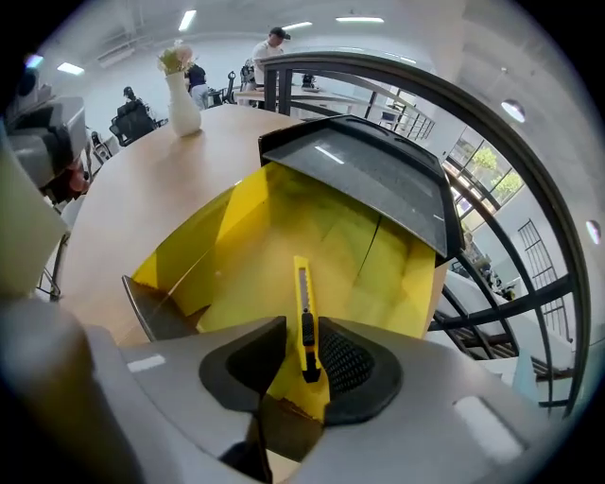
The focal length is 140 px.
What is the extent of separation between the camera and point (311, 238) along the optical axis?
6.12 inches

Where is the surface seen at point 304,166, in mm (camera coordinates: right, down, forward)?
(2, -77, 129)

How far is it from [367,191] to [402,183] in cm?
5.9

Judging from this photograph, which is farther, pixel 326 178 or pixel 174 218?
pixel 174 218

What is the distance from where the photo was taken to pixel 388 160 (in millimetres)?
160

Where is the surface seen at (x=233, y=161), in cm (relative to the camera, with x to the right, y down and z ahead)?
(-13.0, -16.0, 23.3)

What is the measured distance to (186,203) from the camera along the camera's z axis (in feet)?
0.57

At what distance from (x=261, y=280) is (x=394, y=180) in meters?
0.18

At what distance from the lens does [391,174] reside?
0.469ft

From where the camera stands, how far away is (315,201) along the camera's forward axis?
0.588 feet

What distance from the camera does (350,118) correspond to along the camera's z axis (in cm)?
21.0

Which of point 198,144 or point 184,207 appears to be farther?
point 198,144

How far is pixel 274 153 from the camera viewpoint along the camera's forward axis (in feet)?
0.45

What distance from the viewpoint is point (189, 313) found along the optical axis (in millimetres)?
106

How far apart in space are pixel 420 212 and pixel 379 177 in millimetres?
56

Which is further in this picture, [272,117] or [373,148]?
[272,117]

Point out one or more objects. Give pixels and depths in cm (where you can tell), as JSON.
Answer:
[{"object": "yellow floor", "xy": [283, 236], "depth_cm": 15.3}, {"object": "yellow utility knife", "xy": [301, 301]}]

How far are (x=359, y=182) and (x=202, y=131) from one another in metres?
0.52
